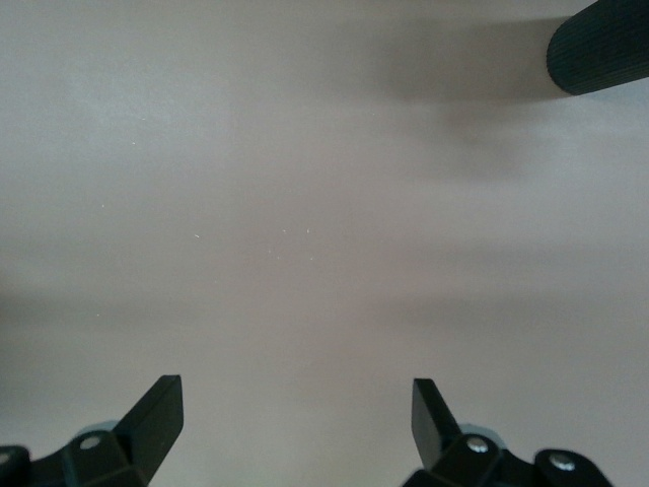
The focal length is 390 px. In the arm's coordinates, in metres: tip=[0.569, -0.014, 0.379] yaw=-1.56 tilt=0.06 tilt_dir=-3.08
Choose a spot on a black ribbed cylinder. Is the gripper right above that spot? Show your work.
Black ribbed cylinder: pixel (598, 51)
Where the gripper would land: (315, 240)
Offset right in the image ~ 0.292 m
Offset up in the image ~ 0.211 m
Image right, in the arm's axes = (cos(yaw), sin(yaw)) = (cos(-1.56), sin(-1.56)) = (0.011, -1.000)
Image up, in the arm's axes = (-sin(yaw), cos(yaw)) = (1.000, 0.011)
Move = offset right * image right + offset up * image up = 0.292 * (0.011, -1.000) + 0.211 * (1.000, 0.011) = (0.214, -0.290) m
New position = tip + move = (0.569, -0.014) + (0.214, -0.290) = (0.783, -0.304) m
Distance to move = sqrt(0.214**2 + (-0.290)**2) = 0.360 m
Lined up (within 0.02 m)? 0.360 >= 0.02, so no
